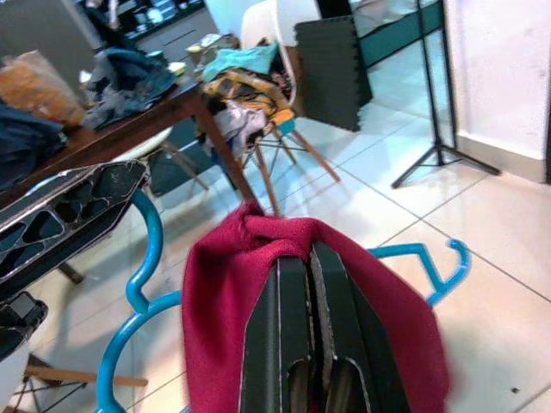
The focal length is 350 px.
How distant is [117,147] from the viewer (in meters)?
0.864

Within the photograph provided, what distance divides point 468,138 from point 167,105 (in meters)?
1.101

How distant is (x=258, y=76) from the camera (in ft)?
4.353

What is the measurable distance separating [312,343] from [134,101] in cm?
93.7

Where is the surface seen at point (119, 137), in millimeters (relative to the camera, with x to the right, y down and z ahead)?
(-385, -160, 854)

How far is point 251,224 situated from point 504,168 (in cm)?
129.6

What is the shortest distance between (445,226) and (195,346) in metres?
1.147

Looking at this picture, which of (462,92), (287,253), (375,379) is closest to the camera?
(375,379)

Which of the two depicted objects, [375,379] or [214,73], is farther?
[214,73]

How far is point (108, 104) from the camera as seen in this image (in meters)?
0.887

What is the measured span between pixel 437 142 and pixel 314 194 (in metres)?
0.548

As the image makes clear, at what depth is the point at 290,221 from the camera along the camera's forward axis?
10.8 centimetres

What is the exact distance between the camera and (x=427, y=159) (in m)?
1.397

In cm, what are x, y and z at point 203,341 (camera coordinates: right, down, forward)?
(-2.3, 4.4, 10.9)

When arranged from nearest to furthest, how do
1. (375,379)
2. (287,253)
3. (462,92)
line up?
(375,379), (287,253), (462,92)

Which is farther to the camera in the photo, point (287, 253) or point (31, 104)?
point (31, 104)

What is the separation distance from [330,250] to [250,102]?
4.148 feet

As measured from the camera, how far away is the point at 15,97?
935 millimetres

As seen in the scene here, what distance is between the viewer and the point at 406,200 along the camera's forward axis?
1.279 metres

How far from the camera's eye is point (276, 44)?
1.401 metres

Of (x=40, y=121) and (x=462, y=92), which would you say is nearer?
(x=40, y=121)

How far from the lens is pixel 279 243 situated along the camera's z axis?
9.7cm

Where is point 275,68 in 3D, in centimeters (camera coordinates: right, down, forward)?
(-0.3, -53.1, 137.8)
